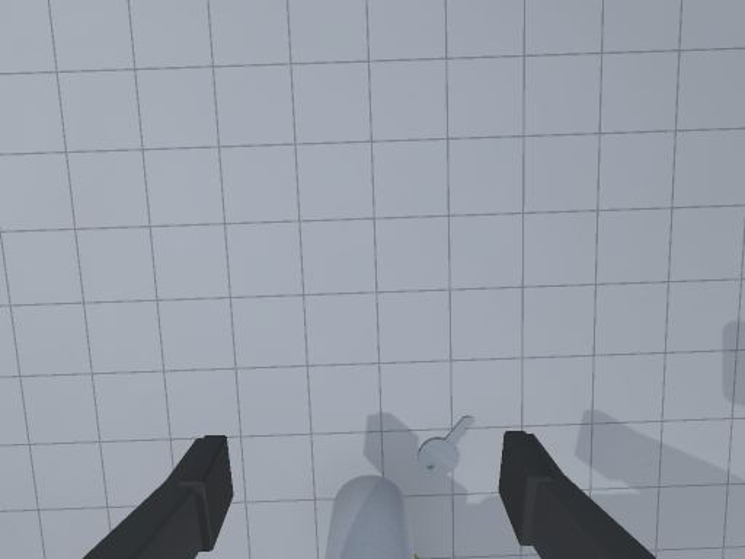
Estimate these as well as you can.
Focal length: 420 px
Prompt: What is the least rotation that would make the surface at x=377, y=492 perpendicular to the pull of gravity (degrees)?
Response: 89

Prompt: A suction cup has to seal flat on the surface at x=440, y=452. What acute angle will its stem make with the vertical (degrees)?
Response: 0

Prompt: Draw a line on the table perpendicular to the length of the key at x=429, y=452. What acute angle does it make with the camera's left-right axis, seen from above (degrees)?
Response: 23

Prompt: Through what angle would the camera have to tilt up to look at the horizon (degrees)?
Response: 83

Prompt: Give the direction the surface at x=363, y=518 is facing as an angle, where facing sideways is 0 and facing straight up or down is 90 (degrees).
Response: 1

